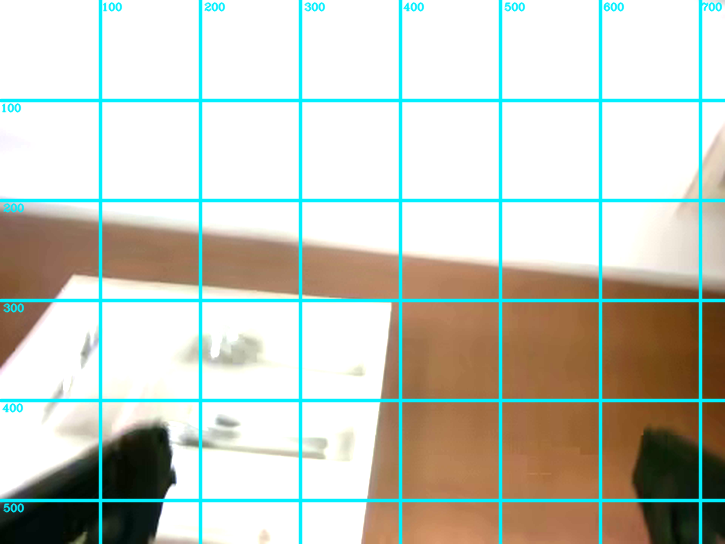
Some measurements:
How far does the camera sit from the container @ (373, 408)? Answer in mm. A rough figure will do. 540 millimeters.
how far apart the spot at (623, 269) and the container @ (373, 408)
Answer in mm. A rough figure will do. Best guess: 488 millimeters.
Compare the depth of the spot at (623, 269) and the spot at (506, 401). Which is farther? The spot at (623, 269), I'd say.
